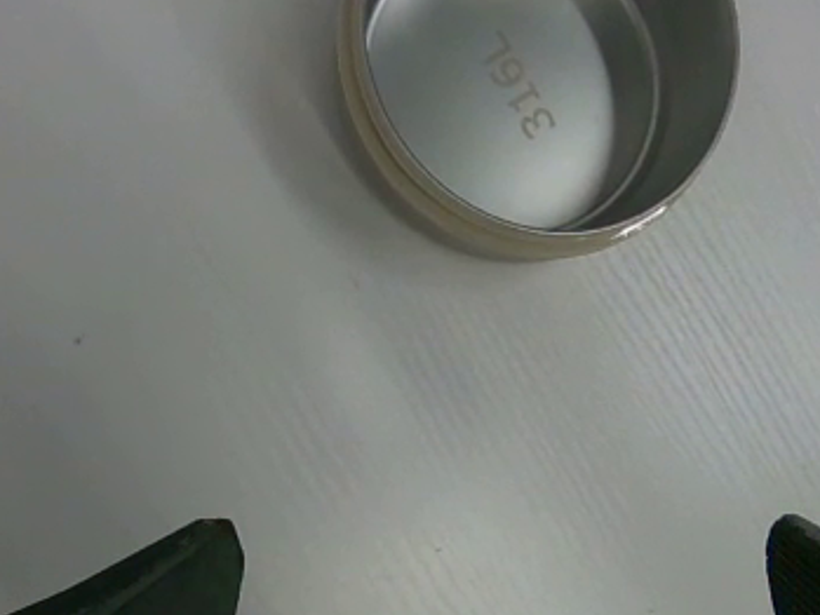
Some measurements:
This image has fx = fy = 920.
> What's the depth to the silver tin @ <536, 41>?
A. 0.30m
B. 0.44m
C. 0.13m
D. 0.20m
A.
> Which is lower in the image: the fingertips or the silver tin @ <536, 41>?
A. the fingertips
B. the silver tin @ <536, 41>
A.
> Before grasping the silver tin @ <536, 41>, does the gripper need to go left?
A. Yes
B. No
B.
